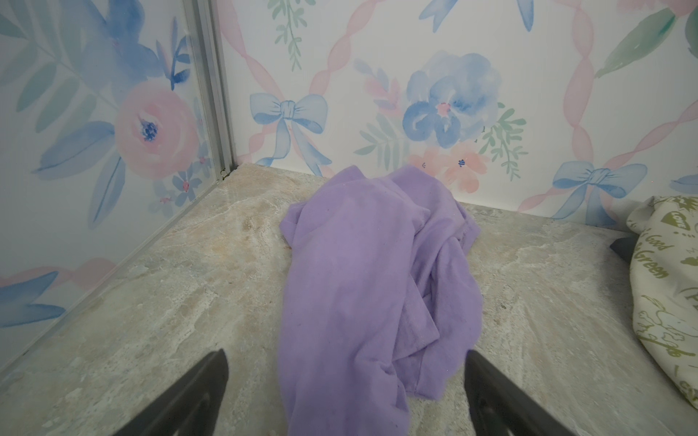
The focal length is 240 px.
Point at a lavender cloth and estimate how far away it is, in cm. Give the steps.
Position in the image: (381, 320)
Opposite edges: (284, 300), (481, 300)
Apparent span = 481 − 284 = 197 px
True span ≈ 17.7 cm
Depth = focal length × true span / apparent span = 240 × 17.7 / 197 = 21.6 cm
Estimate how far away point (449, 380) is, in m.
0.210
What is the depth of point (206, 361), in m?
0.084
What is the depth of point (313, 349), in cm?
17.4
